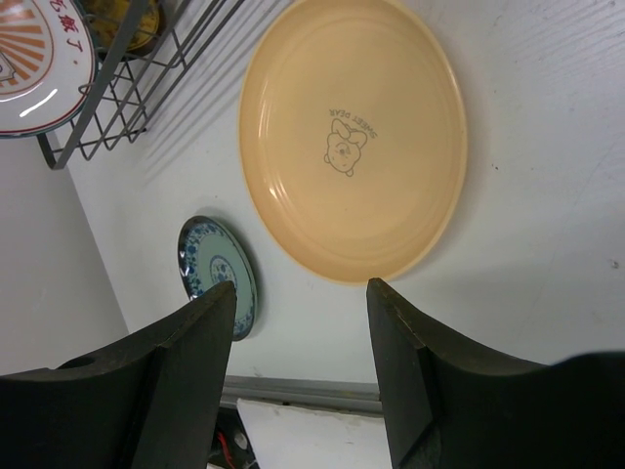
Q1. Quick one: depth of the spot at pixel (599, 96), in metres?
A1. Maybe 0.18 metres.

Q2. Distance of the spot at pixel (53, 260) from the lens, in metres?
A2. Looks like 0.77 metres.

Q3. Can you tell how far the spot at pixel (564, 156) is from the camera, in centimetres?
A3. About 20 centimetres from the camera.

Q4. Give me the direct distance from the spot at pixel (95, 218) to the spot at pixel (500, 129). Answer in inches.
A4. Close to 28 inches.

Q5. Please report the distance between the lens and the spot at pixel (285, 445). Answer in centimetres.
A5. Around 45 centimetres.

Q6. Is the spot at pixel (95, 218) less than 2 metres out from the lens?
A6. yep

